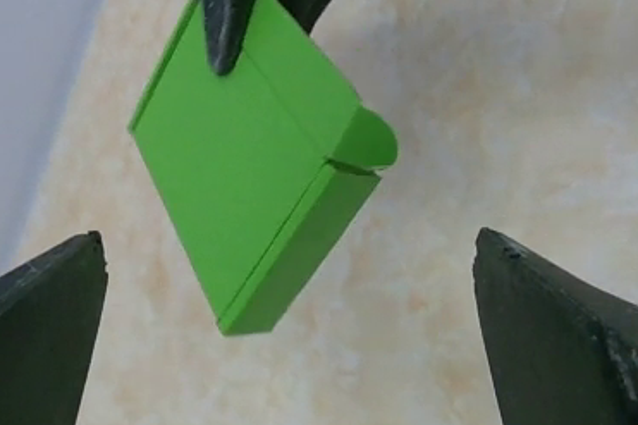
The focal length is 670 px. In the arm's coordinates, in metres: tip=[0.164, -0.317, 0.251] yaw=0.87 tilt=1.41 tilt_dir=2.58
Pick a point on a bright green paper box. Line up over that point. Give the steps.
Bright green paper box: at (263, 153)
Spot straight below the gripper: (616, 391)
Gap right in the image ≈ -0.053 m
Gap up in the image ≈ 0.065 m
Image right, in the arm's axes = (cos(yaw), sin(yaw)) = (cos(0.87), sin(0.87)) = (0.645, 0.764)
Image up, in the arm's axes = (-sin(yaw), cos(yaw)) = (-0.764, 0.645)
Move = gap right * image right + gap up * image up = -0.053 * (0.645, 0.764) + 0.065 * (-0.764, 0.645) = (-0.084, 0.001) m
Goal = tip + move = (0.164, -0.317) + (-0.084, 0.001) = (0.080, -0.316) m
Length of the move = sqrt((-0.084)^2 + 0.001^2) = 0.084 m
Already lined up (within 0.02 m)? 0.084 >= 0.02, so no
